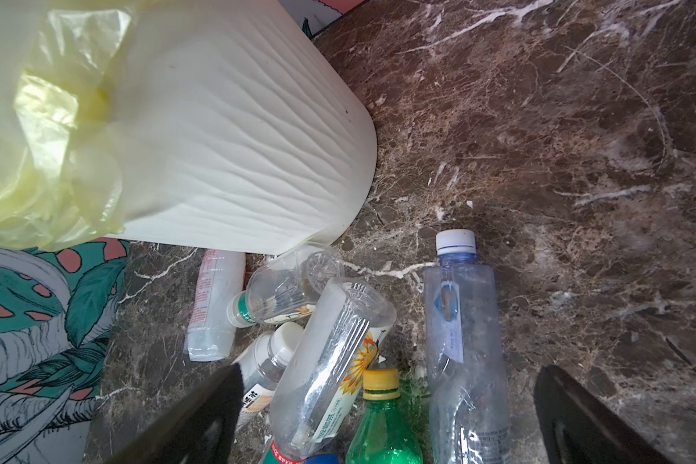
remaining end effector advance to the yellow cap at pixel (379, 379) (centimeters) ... 9.5
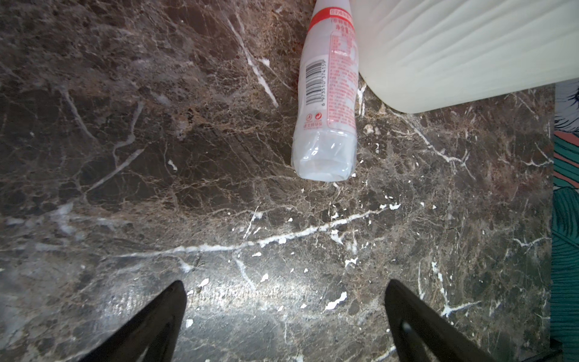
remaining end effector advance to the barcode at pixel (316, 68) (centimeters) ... 12.9
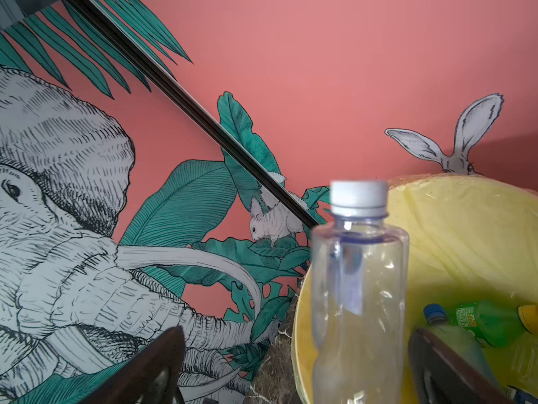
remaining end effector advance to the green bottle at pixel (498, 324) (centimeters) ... 14.5
